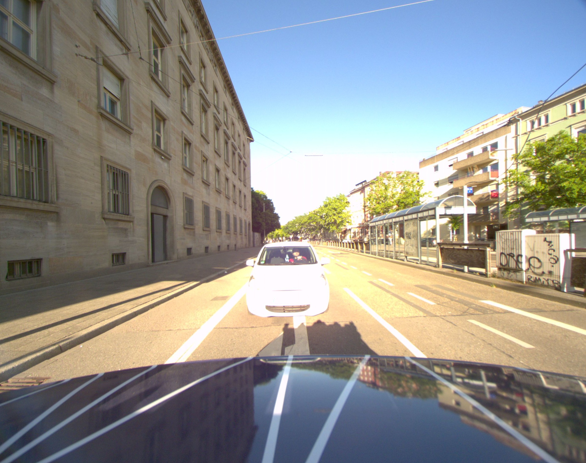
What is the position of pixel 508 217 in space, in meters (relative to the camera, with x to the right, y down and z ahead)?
(27.66, -1.69, 29.54)

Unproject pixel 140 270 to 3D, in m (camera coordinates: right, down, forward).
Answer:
(-7.42, 1.93, 10.83)

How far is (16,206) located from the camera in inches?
237

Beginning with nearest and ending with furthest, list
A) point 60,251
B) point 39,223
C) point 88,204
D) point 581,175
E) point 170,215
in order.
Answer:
point 39,223, point 60,251, point 88,204, point 170,215, point 581,175

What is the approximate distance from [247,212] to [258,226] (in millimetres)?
15269

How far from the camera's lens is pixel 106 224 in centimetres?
907

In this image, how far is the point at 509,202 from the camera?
25.0m

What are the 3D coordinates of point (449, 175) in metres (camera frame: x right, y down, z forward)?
(25.55, -9.09, 37.80)

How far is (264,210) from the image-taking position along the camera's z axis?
191ft

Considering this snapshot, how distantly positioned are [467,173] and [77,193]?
144 ft

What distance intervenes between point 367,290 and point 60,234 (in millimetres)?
9943

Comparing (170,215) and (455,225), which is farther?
(455,225)

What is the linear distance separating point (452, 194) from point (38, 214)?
45.7 meters

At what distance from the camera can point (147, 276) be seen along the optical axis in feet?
31.3

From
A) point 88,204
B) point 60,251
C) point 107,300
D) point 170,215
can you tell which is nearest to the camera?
point 107,300

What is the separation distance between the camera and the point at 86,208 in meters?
8.21

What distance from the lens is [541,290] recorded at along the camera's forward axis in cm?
561

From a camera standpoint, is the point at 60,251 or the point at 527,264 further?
the point at 60,251

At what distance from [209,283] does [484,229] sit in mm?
38362

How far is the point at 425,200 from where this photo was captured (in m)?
42.5

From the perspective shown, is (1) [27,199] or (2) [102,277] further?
(2) [102,277]

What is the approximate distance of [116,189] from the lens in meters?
10.1

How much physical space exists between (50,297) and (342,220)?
63617 millimetres
